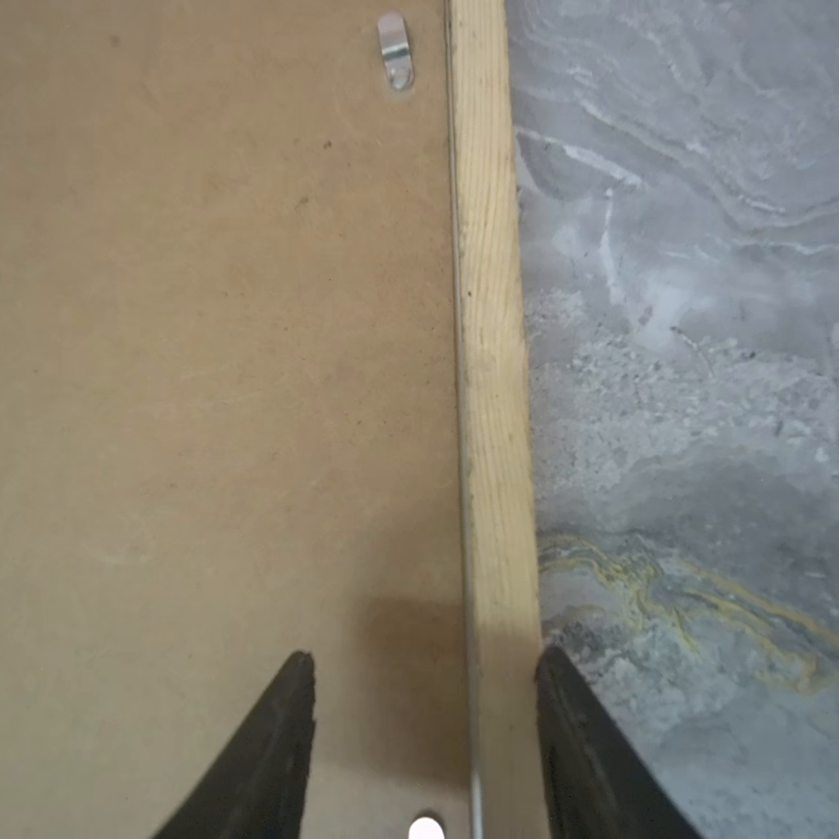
**Question:** With 5 centimeters more along my pointing direction, would I still be short of the metal clip? Write 1 for yes and 0 for no.
**Answer:** 1

**Question:** Looking at the image, how far left or right of the fingertips is the metal clip? Answer in a sentence.
**Answer:** Lining my fingers up with the metal clip takes a sideways move of 0.6 centimeters left.

